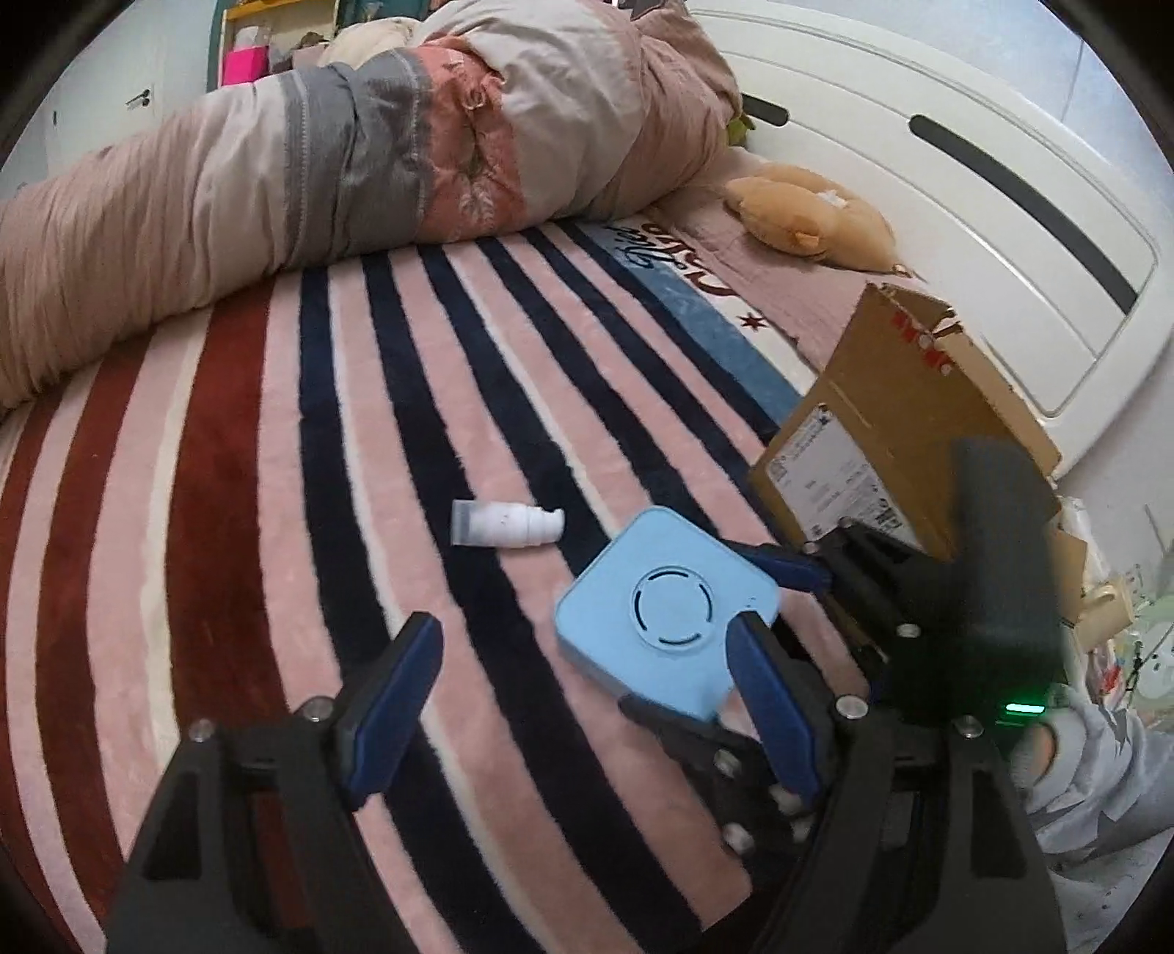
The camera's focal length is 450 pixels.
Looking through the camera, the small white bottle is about 10 in away.
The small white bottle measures 1 in across.
